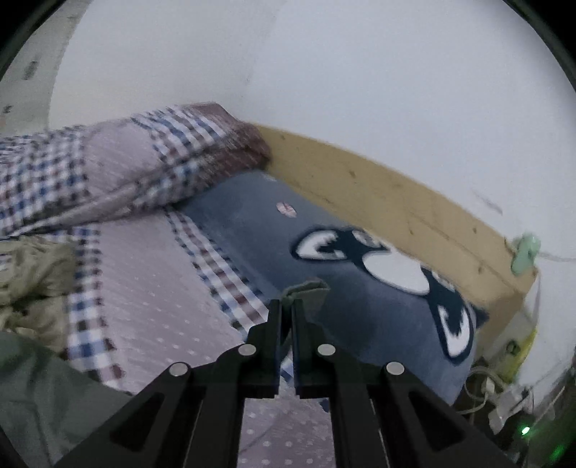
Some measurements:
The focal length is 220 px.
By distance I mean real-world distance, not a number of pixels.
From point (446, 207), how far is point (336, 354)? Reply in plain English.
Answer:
I'd say 614 mm.
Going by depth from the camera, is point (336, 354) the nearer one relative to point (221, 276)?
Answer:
yes
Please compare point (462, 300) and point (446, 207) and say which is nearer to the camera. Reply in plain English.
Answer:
Looks like point (462, 300).
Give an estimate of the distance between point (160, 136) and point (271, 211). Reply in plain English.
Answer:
About 434 mm, straight-line.
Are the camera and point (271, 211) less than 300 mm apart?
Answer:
no
